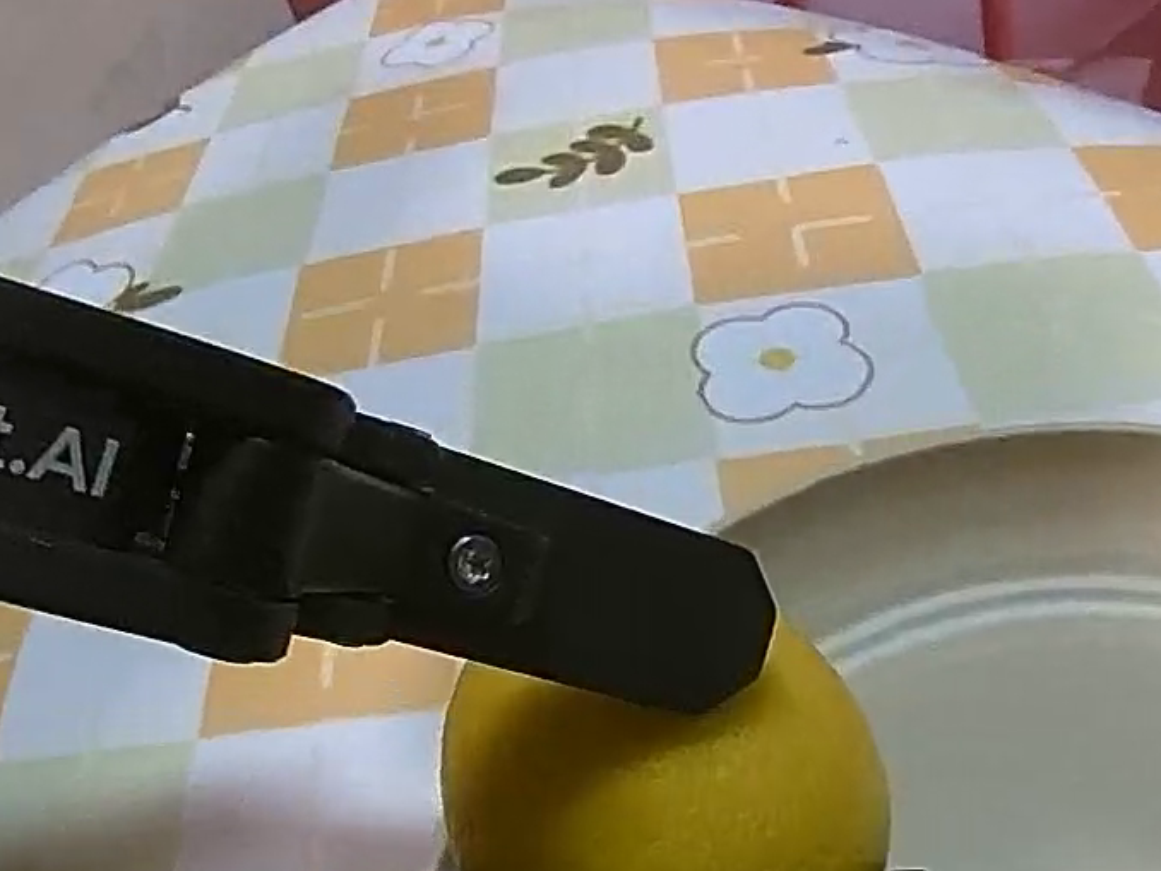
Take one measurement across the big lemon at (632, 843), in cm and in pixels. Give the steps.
Actual size ≈ 4.7 cm
Edges: (457, 868), (888, 809)
Size in the image = √((888 − 457)² + (868 − 809)²) = 435 px
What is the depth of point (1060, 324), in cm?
27.6
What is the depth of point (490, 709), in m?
0.136
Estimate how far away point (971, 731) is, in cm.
20.4
